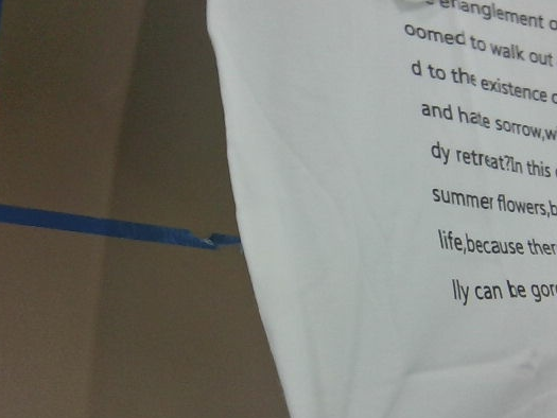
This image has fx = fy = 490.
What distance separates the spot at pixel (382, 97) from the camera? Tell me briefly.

The depth is 23.1 cm.

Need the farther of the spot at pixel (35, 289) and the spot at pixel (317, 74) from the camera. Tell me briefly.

Probably the spot at pixel (35, 289).

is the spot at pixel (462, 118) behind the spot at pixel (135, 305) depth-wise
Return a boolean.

False

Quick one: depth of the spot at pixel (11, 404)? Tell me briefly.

Its depth is about 27.9 cm.

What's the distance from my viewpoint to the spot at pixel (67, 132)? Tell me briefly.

27.0 cm or so.

